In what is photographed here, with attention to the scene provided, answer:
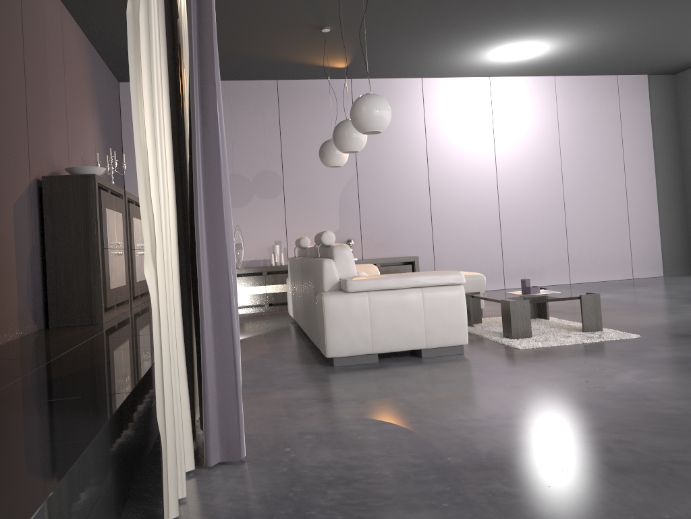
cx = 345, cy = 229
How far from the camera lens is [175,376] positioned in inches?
71.4

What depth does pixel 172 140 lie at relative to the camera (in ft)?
7.29

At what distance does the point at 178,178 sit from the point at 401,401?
1.44 metres

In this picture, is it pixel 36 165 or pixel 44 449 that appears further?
pixel 36 165

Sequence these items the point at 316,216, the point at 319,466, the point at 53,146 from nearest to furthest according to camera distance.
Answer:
the point at 319,466 < the point at 53,146 < the point at 316,216

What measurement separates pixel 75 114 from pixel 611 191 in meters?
7.15

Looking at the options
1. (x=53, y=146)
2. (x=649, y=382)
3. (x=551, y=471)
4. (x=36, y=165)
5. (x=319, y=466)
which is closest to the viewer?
(x=551, y=471)

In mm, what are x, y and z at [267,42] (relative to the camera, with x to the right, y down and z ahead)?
(-847, -2030, 6497)

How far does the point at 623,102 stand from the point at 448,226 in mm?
3274

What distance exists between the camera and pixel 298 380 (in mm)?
3372

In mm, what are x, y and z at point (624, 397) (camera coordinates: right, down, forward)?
(1225, 733, 2625)

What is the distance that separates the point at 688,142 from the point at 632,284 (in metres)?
2.52

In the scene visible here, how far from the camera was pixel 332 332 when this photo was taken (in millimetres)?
3668

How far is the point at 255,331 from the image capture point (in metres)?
5.61

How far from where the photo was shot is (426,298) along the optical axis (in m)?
3.78

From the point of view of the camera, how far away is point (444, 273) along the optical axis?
3.83 m

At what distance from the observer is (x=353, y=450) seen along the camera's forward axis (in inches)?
85.1

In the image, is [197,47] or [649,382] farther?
[649,382]

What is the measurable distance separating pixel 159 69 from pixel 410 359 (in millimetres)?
2527

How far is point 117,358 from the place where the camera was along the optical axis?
8.84 ft

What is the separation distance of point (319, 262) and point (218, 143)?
1.91 m

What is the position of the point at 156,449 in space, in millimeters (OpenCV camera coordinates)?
(-730, 849, 2313)

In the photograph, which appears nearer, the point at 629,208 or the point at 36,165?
the point at 36,165
